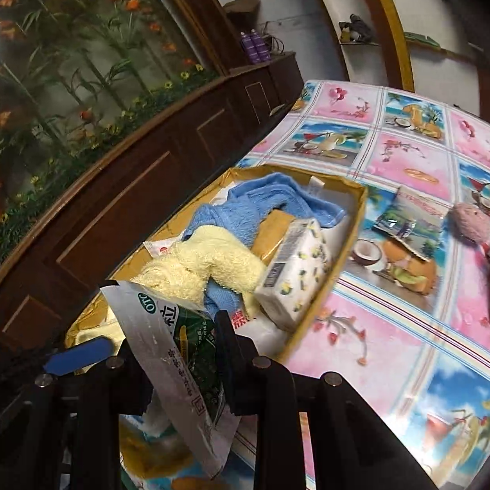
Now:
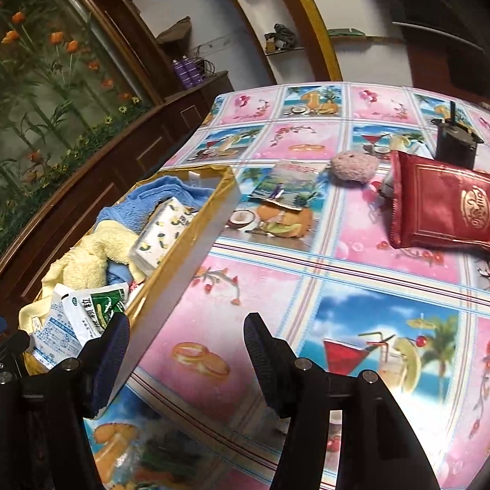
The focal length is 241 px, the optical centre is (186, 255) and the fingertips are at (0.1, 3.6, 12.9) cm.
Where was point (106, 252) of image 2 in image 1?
[214, 274]
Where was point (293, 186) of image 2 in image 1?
[420, 227]
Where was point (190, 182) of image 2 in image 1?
[308, 188]
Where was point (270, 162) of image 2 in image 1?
[388, 183]
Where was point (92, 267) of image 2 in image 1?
[194, 293]
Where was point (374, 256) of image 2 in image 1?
[477, 333]
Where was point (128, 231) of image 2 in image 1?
[243, 248]
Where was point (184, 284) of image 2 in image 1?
[307, 330]
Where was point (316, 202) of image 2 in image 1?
[439, 254]
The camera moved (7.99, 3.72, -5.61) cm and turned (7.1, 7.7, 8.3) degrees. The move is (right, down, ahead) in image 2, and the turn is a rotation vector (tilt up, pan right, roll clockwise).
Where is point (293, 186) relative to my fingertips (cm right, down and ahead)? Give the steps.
Same point in image 1: (420, 227)
Lens distortion: too large to triangulate
Depth by eye ~ 23.1 cm
Right of the camera ~ 11.3 cm
Down from the camera ~ -7.3 cm
Offset = (right, down, depth) - fingertips = (11.3, -7.3, 23.1) - (0.1, 3.6, 12.9) = (11.2, -10.9, 10.2) cm
Between the fingers? no
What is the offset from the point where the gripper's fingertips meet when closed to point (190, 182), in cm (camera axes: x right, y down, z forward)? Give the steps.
Same point in image 1: (308, 188)
Lens distortion: too large to triangulate
Depth by eye ~ 29.5 cm
Right of the camera ~ 0.5 cm
Down from the camera ~ -9.1 cm
Offset = (right, down, depth) - fingertips = (0.5, -9.1, 29.5) - (0.1, 3.6, 12.9) = (0.4, -12.7, 16.6) cm
Between the fingers? no
